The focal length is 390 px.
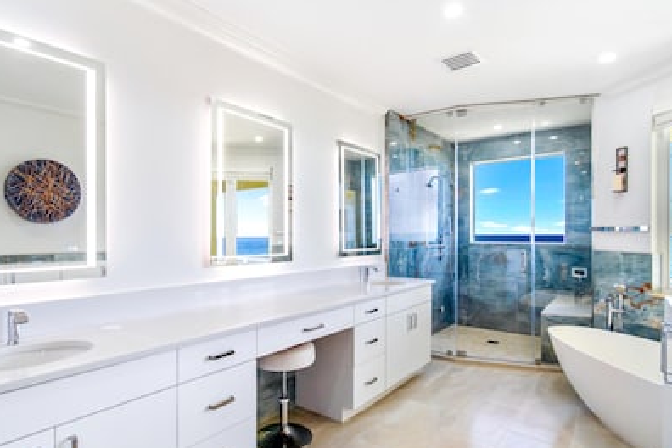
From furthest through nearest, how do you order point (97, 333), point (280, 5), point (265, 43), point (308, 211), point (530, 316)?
point (530, 316), point (308, 211), point (265, 43), point (280, 5), point (97, 333)

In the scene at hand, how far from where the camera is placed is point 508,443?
7.96 feet

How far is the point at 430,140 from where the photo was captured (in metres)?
4.67

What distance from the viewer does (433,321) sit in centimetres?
446

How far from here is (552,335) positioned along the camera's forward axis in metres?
3.24

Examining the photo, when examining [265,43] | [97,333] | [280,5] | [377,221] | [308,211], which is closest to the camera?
[97,333]

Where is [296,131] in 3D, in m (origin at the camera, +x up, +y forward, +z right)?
(0.69, 2.98, -0.31)

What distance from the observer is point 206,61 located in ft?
7.57

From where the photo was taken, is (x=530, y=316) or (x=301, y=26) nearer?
(x=301, y=26)

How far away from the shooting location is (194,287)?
219 cm

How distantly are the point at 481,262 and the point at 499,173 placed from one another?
1119 millimetres

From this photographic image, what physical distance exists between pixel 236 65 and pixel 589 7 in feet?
6.68

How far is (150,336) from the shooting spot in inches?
62.4

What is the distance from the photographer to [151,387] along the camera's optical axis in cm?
146

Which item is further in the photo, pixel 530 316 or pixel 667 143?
pixel 530 316

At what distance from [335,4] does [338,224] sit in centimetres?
171

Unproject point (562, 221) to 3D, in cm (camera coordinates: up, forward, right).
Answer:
(2, 438, 243)

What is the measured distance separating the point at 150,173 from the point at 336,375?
5.84 ft

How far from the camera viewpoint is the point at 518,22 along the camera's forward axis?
7.86 feet

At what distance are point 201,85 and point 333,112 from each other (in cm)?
135

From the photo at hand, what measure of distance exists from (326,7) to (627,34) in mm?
1900

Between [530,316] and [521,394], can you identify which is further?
[530,316]

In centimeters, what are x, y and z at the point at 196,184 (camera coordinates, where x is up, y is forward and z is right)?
(22, 222, -81)
